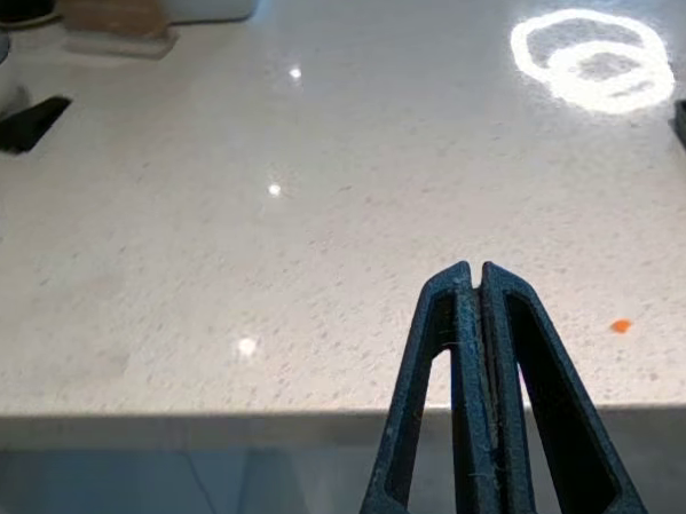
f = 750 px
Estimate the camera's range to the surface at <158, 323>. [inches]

Around 17.7in.

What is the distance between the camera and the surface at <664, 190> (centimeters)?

50.2cm from the camera.

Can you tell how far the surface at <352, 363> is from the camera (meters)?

Somewhere near 0.417m.

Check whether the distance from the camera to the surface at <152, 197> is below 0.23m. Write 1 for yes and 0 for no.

0

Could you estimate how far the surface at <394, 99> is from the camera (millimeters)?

Somewhere near 599mm.

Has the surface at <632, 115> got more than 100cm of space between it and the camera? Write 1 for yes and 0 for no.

0

